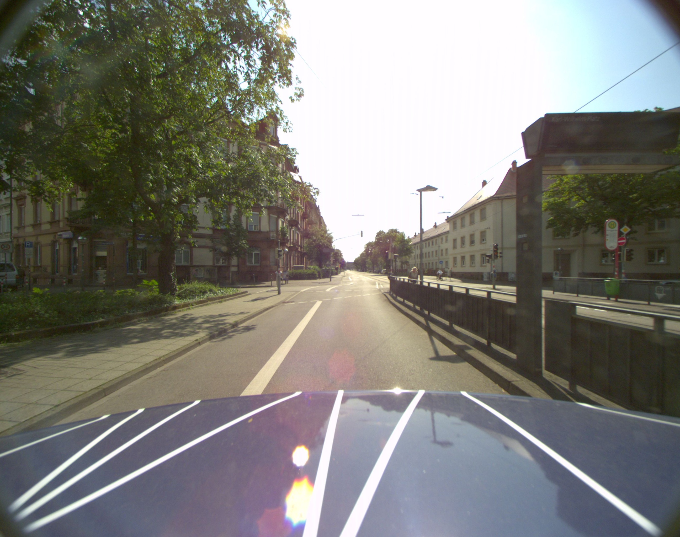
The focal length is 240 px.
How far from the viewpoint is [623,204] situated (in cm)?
1980

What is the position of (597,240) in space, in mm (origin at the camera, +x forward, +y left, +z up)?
(25304, -27128, 3289)

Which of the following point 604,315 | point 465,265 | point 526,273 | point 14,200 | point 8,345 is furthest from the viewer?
point 465,265

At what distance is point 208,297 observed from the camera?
34.2ft

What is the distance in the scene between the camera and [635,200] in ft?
63.7

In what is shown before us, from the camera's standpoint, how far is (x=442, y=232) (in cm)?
5785

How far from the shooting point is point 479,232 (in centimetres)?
3228

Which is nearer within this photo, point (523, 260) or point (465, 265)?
point (523, 260)

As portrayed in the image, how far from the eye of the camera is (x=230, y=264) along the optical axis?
2490 cm

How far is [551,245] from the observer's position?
89.0 feet

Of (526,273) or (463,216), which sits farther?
(463,216)

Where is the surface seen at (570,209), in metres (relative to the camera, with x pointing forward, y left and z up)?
(21.37, -20.53, 5.51)

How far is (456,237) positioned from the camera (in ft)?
127

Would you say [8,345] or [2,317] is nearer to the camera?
[8,345]

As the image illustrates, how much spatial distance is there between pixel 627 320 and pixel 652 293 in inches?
152

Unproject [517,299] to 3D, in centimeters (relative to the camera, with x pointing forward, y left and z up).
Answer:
(311, -229, -37)

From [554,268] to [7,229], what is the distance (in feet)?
192

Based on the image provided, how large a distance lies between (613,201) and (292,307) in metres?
28.1

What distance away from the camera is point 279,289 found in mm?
17520

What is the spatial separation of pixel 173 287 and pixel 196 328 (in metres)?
4.24

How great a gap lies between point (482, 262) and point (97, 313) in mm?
36102

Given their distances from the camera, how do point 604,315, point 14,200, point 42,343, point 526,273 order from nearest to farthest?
1. point 526,273
2. point 42,343
3. point 604,315
4. point 14,200

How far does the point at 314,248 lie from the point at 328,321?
34028 millimetres
